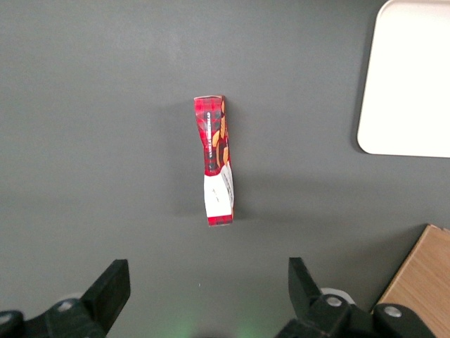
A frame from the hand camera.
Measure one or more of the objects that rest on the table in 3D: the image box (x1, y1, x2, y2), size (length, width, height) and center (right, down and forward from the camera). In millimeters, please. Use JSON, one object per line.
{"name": "red snack packet", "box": [194, 96, 234, 226], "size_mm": [207, 46, 115], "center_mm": [-14, -20, 483]}

